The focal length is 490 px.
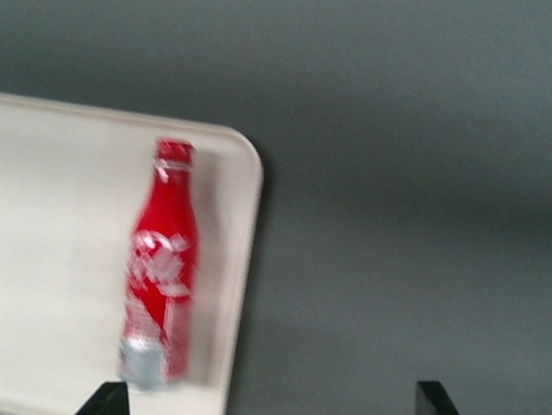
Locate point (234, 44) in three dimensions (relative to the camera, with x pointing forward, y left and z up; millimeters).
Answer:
(407, 34, 134)

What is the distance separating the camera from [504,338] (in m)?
0.361

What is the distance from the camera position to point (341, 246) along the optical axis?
385 millimetres

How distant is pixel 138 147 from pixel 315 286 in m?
0.188

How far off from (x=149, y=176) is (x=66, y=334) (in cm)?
15.4

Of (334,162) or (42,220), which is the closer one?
(334,162)

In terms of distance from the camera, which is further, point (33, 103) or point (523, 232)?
point (33, 103)

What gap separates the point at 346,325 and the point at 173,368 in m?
0.137

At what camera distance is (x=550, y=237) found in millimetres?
359

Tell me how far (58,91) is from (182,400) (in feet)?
0.930

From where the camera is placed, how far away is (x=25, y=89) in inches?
17.15

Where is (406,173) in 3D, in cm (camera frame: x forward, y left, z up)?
(37.9, -10.2, 2.6)

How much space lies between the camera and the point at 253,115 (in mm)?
402

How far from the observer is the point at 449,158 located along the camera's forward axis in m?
0.374

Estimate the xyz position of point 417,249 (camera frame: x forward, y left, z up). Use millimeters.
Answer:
(375, -111, -33)

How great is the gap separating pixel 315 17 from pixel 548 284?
278 mm

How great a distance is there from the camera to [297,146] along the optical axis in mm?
395

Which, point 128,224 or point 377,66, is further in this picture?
point 128,224

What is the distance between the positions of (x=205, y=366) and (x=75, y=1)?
1.084 ft

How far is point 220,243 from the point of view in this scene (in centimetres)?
40.1

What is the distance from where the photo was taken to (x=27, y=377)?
42.6 cm
